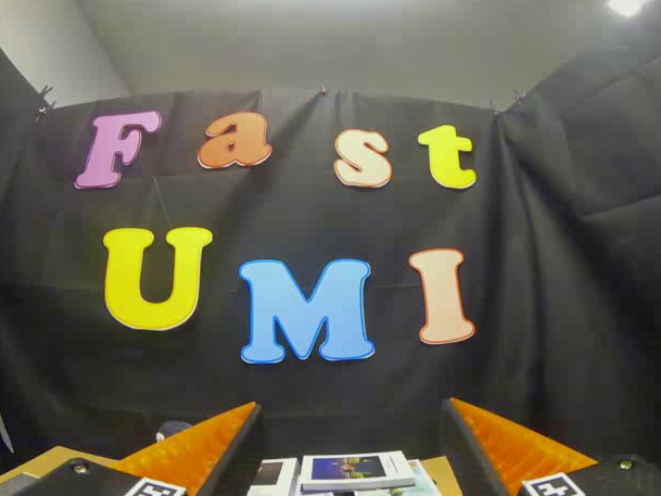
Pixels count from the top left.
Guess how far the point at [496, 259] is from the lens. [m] 1.034 metres
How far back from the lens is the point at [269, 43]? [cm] 216.2 centimetres
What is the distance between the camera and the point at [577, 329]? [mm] 756 millimetres
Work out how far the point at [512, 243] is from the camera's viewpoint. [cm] 102.1 centimetres
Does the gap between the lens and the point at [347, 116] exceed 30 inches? Yes
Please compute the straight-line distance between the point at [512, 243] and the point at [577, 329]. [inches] 15.0 inches
